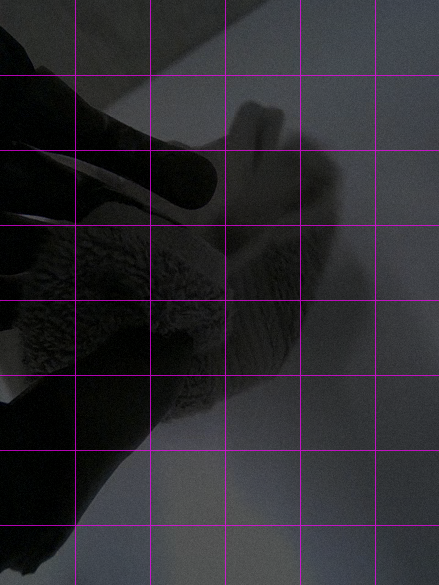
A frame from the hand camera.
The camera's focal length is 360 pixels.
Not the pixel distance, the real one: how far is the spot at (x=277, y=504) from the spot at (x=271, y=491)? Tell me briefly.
The estimated distance from the spot at (x=271, y=491) to the spot at (x=277, y=504) is 0.7 centimeters.

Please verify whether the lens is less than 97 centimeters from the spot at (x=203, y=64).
Yes.

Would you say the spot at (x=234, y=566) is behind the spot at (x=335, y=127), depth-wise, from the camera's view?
No.

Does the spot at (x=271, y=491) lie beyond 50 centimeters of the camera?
No.

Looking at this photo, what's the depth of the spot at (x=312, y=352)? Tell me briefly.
Seen from the camera, the spot at (x=312, y=352) lies at a depth of 23.4 centimeters.

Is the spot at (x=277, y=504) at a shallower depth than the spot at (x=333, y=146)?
Yes.

